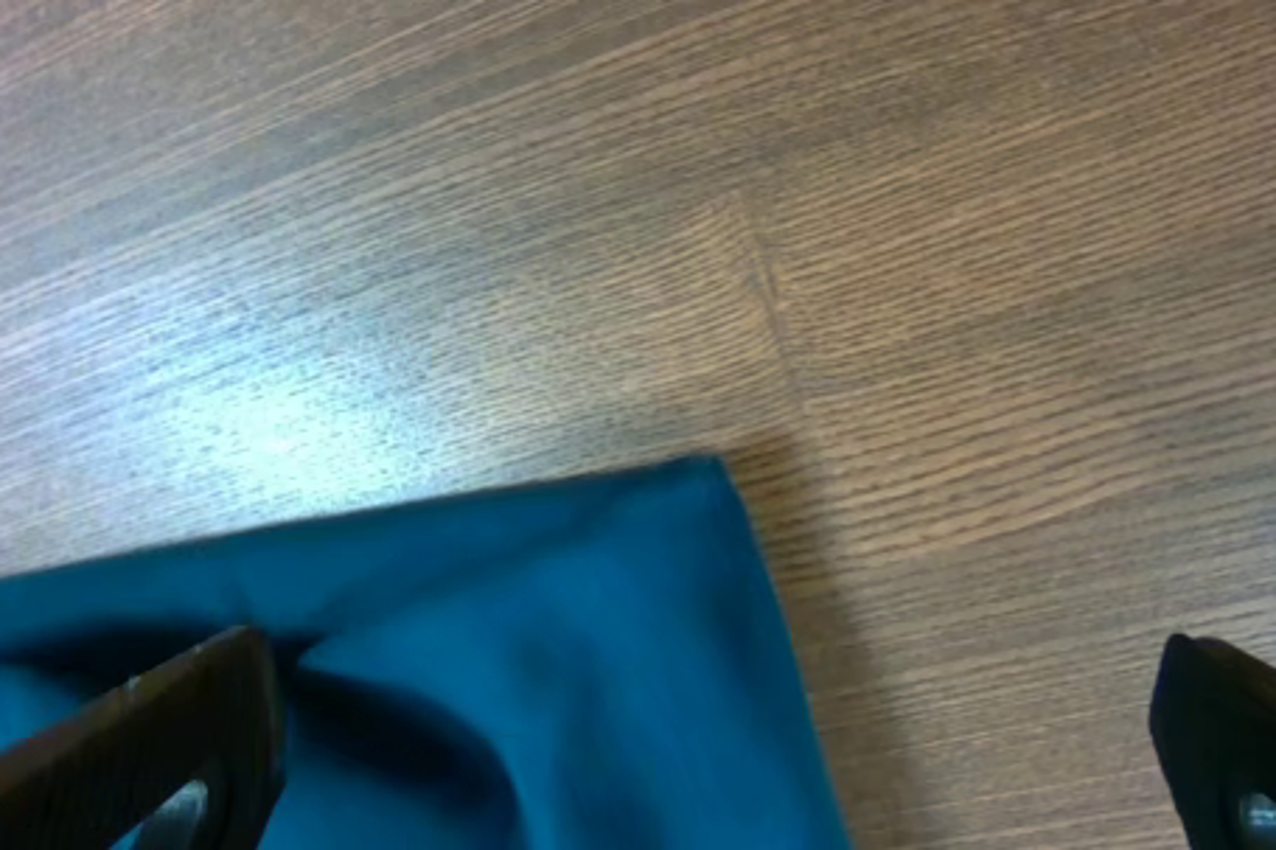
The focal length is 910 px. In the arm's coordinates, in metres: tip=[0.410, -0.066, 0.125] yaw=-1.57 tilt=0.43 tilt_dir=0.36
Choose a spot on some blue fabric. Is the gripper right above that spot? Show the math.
Blue fabric: at (531, 641)
Going straight down, the gripper lands at: (825, 466)
Error right in the picture ≈ -0.073 m
Error up in the picture ≈ -0.045 m
Picture right, in the arm's axes = (cos(yaw), sin(yaw)) = (cos(-1.57), sin(-1.57)) = (0.001, -1.000)
Picture up, in the arm's axes = (-sin(yaw), cos(yaw)) = (1.000, 0.001)
Move = error right · picture right + error up · picture up = -0.073 · (0.001, -1.000) + (-0.045) · (1.000, 0.001) = (-0.045, 0.073) m
New position = tip + move = (0.410, -0.066) + (-0.045, 0.073) = (0.365, 0.007) m
Length of the move = √((-0.045)² + 0.073²) = 0.086 m
Lined up (within 0.02 m)? 0.086 ≥ 0.02, so no
